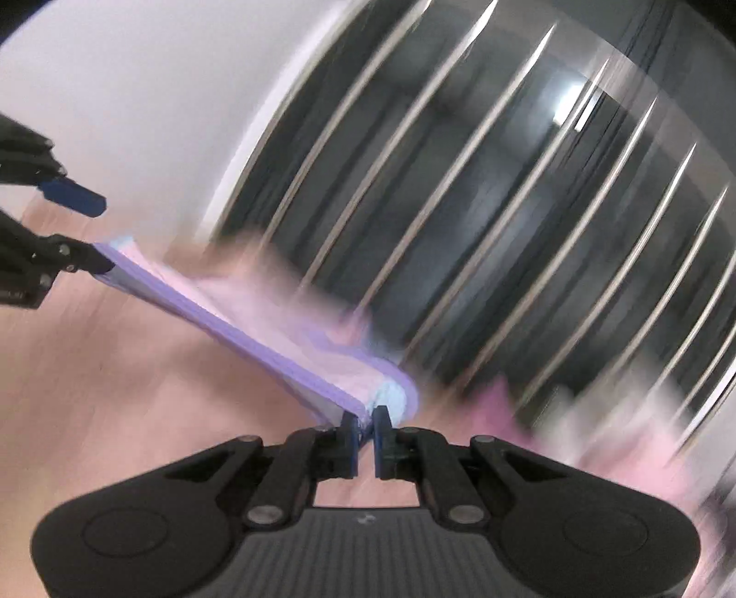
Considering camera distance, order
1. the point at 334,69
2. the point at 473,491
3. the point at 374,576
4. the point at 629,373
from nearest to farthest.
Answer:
the point at 374,576, the point at 473,491, the point at 629,373, the point at 334,69

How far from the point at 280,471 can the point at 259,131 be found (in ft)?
3.008

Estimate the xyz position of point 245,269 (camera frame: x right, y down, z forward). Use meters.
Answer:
(-0.255, -0.134, 0.667)

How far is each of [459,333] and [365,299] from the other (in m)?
0.222

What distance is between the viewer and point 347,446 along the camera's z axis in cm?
9.5

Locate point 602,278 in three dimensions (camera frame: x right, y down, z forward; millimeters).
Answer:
(506, -120, 606)

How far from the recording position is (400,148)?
0.643m

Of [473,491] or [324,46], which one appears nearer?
[473,491]

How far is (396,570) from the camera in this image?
1.64 inches

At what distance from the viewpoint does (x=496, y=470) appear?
6.9 cm

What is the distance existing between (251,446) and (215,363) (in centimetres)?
44.2

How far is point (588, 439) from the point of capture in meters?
0.491

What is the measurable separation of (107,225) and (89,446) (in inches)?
19.28

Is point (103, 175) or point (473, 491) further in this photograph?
point (103, 175)

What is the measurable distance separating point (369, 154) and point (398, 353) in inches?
17.38

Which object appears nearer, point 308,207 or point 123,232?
point 123,232

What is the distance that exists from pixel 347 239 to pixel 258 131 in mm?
407

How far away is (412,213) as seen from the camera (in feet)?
2.204

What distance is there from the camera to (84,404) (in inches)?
10.96

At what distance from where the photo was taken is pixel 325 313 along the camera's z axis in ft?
2.433

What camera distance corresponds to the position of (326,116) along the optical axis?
0.662 metres

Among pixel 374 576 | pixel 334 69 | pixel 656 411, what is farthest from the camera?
pixel 334 69

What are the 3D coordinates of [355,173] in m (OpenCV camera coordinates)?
(-0.028, -0.343, 0.673)
